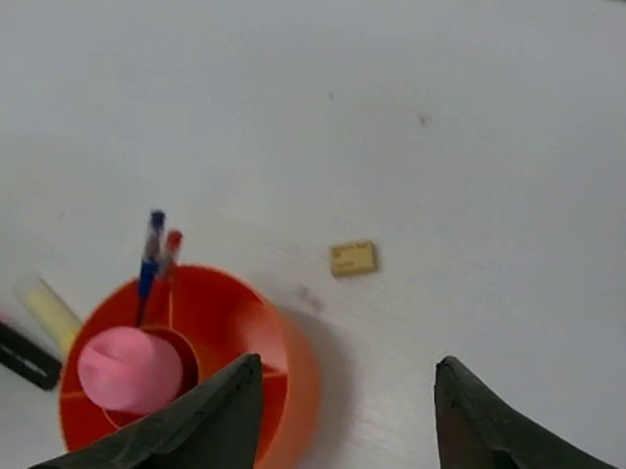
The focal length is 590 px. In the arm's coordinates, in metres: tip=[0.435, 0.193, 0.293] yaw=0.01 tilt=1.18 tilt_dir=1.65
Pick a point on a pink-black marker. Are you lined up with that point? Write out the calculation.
Pink-black marker: pixel (5, 345)
Where the gripper would land if lowered straight down: (435, 437)
Gap right in the picture ≈ -0.337 m
Gap up in the picture ≈ 0.072 m
Picture right, in the arm's axes = (cos(yaw), sin(yaw)) = (cos(0.01), sin(0.01)) = (1.000, 0.010)
Picture up, in the arm's axes = (-sin(yaw), cos(yaw)) = (-0.010, 1.000)
Move = gap right · picture right + gap up · picture up = -0.337 · (1.000, 0.010) + 0.072 · (-0.010, 1.000) = (-0.338, 0.069) m
Goal = tip + move = (0.435, 0.193) + (-0.338, 0.069) = (0.097, 0.262) m
Distance to move = √((-0.338)² + 0.069²) = 0.345 m
Lined up (within 0.02 m)? 0.345 ≥ 0.02, so no
